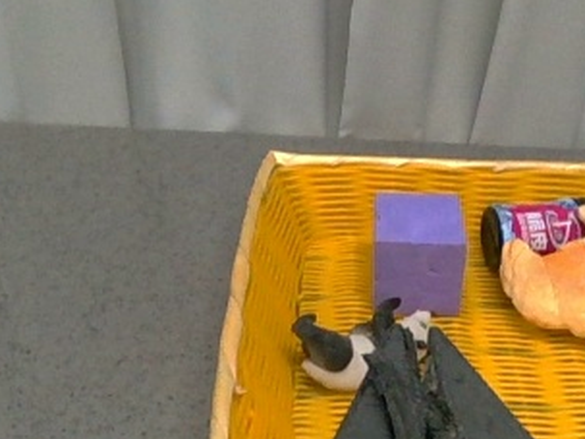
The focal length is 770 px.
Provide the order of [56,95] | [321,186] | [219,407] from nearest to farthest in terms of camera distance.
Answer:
[219,407] < [321,186] < [56,95]

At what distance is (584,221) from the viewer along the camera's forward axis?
1.651ft

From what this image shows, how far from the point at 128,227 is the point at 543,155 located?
0.38 meters

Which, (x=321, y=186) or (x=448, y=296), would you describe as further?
(x=321, y=186)

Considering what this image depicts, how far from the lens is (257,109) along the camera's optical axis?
27.82 inches

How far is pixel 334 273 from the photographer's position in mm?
540

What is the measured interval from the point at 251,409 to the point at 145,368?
0.377 ft

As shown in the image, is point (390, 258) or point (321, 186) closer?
point (390, 258)

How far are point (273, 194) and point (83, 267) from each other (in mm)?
143

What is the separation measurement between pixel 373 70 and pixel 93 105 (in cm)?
25.8

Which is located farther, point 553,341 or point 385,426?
point 553,341

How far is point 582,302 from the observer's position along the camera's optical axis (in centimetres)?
45.7

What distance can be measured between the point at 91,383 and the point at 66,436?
3.9cm

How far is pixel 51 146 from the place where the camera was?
2.287 ft

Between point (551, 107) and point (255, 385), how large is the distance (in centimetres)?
43.0

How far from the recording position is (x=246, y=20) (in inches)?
25.81

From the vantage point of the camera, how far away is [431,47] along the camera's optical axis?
2.174 feet

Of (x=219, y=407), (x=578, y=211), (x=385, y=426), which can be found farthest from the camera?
(x=578, y=211)

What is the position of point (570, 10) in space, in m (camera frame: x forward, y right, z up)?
(0.630, 0.233, 0.174)

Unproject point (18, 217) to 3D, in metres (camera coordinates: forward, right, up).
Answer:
(0.602, -0.210, 0.002)

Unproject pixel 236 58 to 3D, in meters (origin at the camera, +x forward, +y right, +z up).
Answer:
(0.681, -0.049, 0.141)

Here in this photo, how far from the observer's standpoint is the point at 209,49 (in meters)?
0.69

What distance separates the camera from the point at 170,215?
60.6cm
